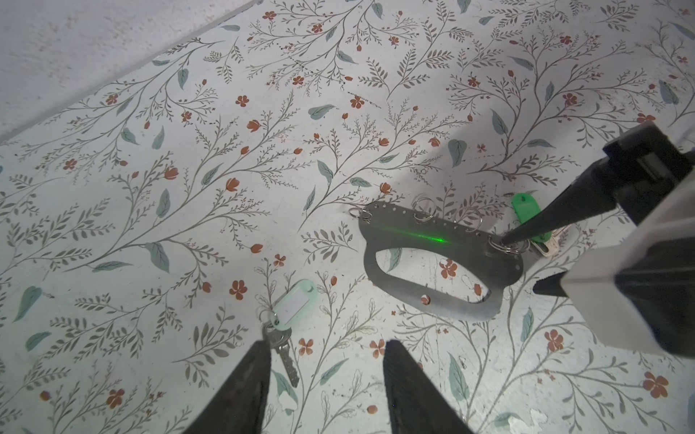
To centre the floral table cover at (179, 193) in view, should the wrist camera pan left or right?
=> Left.
Should someone who says the key at (278, 338) appears left of the gripper in the wrist camera view be corrected?
=> No.
